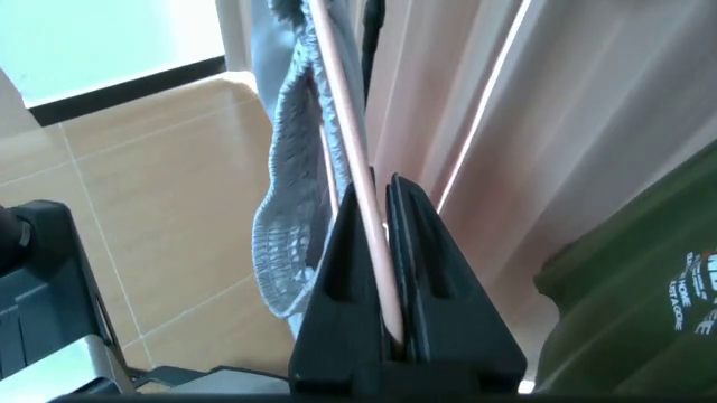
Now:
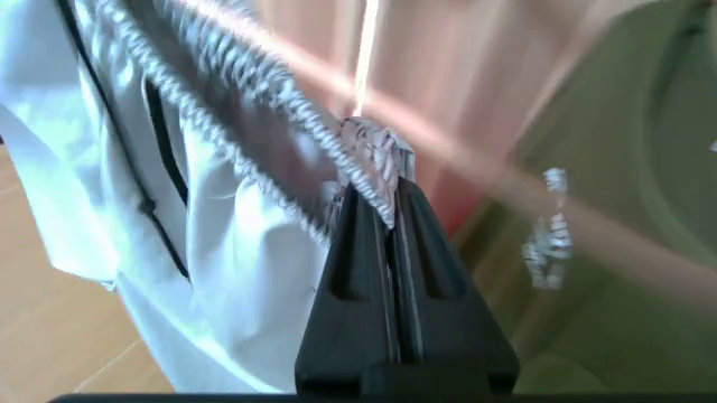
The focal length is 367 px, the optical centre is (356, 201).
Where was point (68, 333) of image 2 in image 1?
[179, 267]
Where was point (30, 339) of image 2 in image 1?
[151, 266]
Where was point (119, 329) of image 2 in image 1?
[218, 274]
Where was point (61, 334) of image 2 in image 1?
[173, 267]
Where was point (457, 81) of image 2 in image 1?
[610, 95]
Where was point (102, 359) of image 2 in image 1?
[202, 297]
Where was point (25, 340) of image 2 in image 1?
[147, 265]
